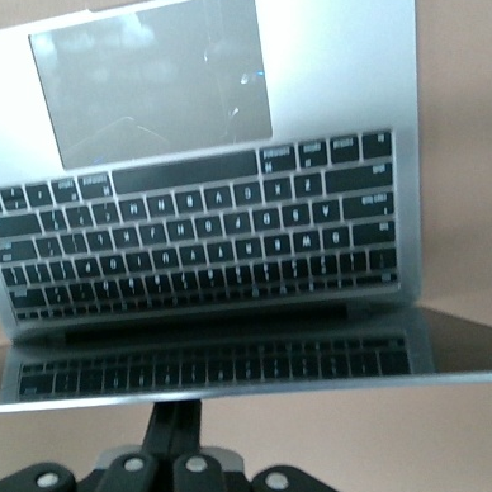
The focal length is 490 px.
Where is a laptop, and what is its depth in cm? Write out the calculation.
Pixel: (197, 152)
Edge pixels: (157, 0), (215, 317)
Apparent size = sqrt((215 - 157)^2 + (317 - 0)^2) = 322 px
Real size: about 20.4 cm
Distance = focal length * real size / apparent size = 490 * 20.4 / 322 = 31.0 cm
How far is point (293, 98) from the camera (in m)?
0.287
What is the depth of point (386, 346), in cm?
22.1
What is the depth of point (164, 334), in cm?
32.2
